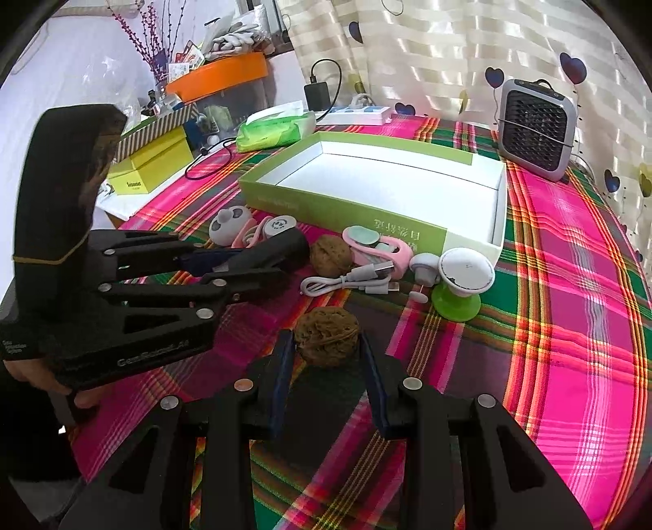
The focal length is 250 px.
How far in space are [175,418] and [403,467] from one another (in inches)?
3.95

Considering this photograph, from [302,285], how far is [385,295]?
54 mm

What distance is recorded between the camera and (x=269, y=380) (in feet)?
0.264

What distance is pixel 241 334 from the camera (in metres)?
0.154

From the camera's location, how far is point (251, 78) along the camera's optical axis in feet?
1.503

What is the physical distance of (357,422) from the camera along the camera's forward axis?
109 mm

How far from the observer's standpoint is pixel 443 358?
0.122 meters

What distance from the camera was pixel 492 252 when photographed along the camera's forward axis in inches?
4.95

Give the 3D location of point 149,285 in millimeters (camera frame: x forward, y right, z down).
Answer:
(97, -83, 6)

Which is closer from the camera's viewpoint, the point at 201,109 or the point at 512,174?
the point at 512,174

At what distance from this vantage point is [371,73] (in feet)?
1.321

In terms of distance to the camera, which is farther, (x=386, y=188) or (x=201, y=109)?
(x=201, y=109)

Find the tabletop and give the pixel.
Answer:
(570, 325)

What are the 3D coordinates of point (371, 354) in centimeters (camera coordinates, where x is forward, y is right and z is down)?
(9.5, 1.9, 3.2)

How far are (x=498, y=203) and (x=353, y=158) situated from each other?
0.187 metres

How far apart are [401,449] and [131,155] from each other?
1.886 feet

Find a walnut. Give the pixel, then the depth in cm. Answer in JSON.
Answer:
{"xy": [327, 341], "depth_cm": 10.5}

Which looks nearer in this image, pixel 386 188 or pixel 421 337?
pixel 421 337

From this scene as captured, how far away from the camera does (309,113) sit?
1.234 ft
